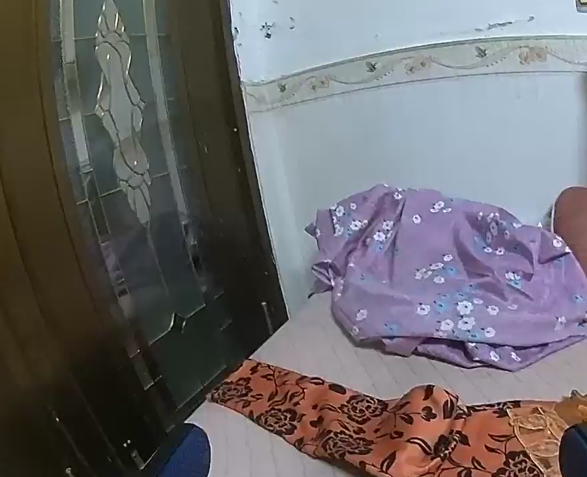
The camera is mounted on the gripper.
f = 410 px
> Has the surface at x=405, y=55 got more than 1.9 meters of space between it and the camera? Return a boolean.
False
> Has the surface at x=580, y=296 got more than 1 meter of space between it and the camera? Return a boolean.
False
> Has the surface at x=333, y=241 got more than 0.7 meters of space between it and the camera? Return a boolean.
True
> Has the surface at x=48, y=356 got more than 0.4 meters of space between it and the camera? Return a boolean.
True
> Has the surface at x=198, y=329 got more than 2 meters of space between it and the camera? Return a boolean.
False
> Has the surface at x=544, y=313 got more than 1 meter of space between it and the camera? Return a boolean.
False
